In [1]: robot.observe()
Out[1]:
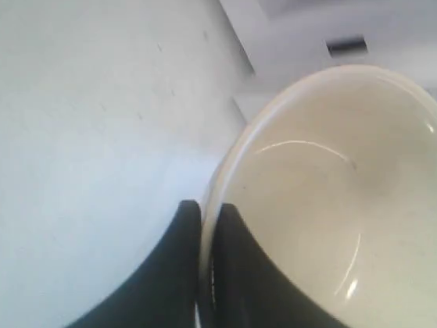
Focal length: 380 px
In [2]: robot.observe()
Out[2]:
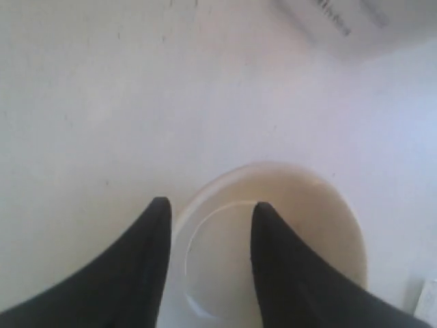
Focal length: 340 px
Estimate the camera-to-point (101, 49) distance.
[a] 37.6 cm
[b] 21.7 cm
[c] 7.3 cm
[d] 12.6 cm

b

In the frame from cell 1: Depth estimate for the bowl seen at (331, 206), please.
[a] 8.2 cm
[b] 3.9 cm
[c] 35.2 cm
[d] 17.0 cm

d

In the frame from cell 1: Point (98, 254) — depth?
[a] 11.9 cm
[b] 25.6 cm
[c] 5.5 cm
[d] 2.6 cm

b

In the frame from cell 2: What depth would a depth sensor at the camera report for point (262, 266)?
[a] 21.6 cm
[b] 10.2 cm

b

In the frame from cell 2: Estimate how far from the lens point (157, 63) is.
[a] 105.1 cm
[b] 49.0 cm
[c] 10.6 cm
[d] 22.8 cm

d

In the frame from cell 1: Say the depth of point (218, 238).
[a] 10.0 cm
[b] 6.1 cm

a

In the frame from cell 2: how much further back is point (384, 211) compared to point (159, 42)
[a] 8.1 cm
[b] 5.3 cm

b

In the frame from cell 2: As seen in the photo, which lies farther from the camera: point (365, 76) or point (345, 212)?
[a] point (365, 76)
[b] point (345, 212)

a

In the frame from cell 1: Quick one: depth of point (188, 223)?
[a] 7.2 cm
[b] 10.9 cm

b

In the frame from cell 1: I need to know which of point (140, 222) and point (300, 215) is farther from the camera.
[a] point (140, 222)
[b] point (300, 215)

a

